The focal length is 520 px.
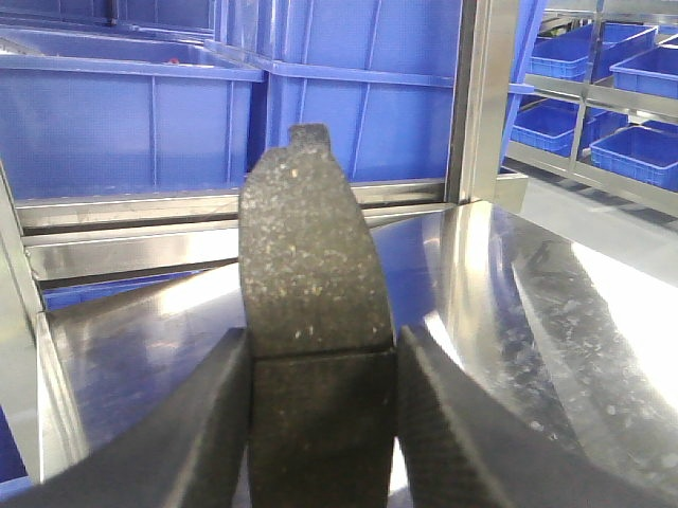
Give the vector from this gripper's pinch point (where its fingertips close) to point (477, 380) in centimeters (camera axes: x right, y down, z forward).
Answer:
(12.7, 9.6, 32.1)

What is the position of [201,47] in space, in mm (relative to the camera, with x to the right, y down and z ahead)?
(-225, -334, 953)

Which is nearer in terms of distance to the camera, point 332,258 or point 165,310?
point 332,258

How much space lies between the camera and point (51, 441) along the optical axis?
39.3cm

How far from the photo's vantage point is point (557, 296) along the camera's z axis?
55.5 cm

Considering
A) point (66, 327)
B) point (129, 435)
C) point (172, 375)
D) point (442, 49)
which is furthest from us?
point (442, 49)

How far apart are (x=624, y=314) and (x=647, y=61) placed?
2613 millimetres

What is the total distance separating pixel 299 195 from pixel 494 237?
2.002ft

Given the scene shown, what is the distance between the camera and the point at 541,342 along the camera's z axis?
0.486m

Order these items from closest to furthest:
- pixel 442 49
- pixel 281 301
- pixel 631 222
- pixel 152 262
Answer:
1. pixel 281 301
2. pixel 152 262
3. pixel 442 49
4. pixel 631 222

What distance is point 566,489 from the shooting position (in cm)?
6.0

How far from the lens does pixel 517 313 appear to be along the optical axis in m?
0.530

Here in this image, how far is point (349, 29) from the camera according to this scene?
0.701 meters

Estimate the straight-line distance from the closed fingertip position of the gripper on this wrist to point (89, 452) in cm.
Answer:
34.0

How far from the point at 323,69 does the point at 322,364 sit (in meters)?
0.625

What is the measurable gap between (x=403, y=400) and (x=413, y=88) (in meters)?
0.721

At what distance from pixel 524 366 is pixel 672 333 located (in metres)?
0.159

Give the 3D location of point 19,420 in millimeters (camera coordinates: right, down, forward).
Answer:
(-338, 210, 580)

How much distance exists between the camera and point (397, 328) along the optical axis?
0.511 meters

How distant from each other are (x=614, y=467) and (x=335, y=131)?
20.87 inches

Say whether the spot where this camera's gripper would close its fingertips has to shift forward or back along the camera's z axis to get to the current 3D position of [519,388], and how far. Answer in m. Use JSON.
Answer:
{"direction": "forward", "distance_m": 0.312}

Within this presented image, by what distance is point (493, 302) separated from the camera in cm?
54.9

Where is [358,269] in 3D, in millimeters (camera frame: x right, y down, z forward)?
(7, 8, 114)

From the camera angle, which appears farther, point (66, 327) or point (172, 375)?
point (66, 327)

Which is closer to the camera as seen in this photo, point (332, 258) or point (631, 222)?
point (332, 258)

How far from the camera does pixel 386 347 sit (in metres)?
0.113

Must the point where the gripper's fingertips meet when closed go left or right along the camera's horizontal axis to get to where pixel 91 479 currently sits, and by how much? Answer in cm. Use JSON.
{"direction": "left", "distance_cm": 2.8}
